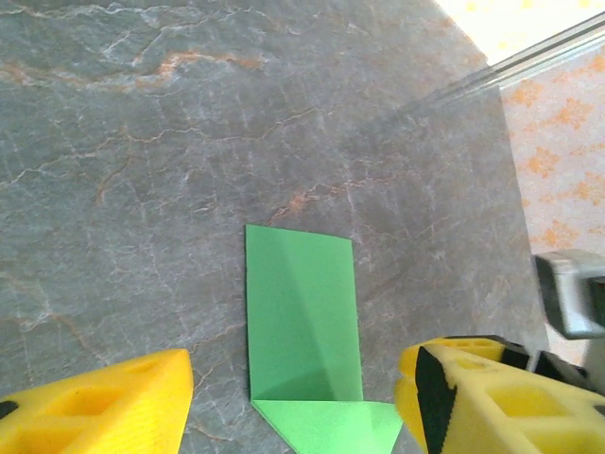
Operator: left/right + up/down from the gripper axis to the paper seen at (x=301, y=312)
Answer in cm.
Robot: Left: 0.1 centimetres; down: 8.1 centimetres
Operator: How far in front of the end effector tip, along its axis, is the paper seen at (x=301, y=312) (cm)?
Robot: 12.2 centimetres
